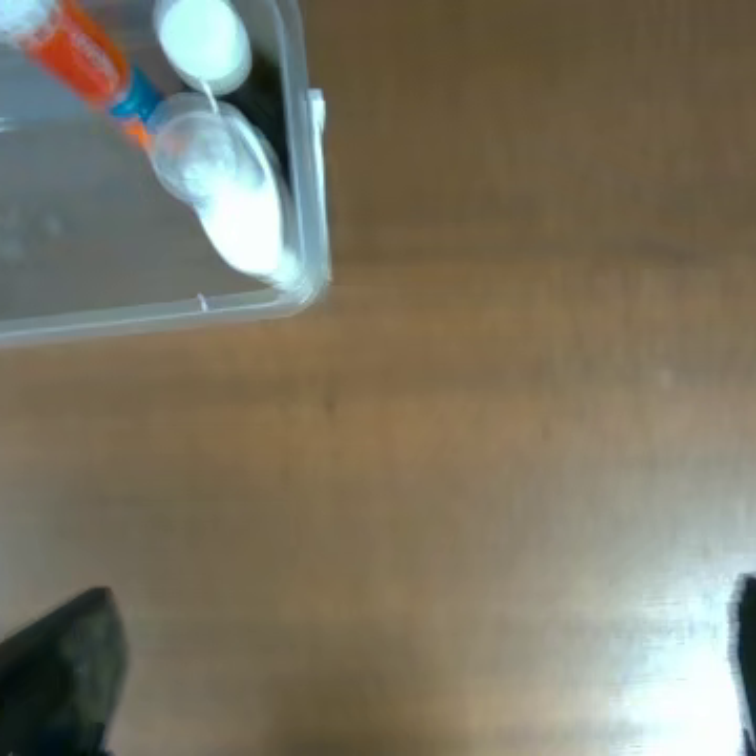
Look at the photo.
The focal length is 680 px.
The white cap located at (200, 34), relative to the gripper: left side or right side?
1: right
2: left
2
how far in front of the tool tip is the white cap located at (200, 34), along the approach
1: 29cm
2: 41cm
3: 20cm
3
